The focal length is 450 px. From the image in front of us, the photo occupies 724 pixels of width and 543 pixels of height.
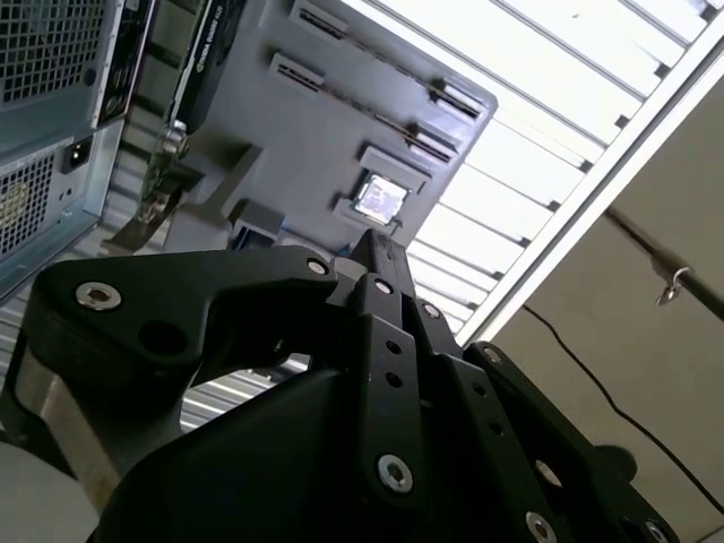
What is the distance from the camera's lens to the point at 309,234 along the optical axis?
0.385 metres

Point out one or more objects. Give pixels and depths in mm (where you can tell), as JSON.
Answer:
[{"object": "larger silver bolt", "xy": [97, 295], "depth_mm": 70}, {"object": "pale grey housing", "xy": [34, 493]}]

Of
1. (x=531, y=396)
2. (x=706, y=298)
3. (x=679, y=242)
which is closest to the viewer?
(x=531, y=396)

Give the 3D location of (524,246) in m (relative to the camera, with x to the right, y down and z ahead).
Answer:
(0.146, -0.022, 0.398)

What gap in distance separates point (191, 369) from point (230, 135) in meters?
0.307

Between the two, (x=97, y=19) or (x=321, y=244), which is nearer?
(x=97, y=19)

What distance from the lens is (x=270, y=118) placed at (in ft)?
1.097

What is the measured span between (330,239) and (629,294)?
132.7cm

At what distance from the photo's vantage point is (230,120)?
1.099 feet

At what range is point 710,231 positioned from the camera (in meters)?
1.254

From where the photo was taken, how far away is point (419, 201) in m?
0.367

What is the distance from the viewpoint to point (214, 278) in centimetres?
8.8

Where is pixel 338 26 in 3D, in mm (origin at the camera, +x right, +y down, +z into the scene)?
(-14, -160, 291)

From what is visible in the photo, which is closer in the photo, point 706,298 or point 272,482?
point 272,482

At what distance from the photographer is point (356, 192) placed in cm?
35.6

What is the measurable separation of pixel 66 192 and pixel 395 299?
32.3 centimetres

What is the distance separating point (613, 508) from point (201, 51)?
27.0 centimetres

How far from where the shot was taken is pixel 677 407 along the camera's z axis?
5.450 ft
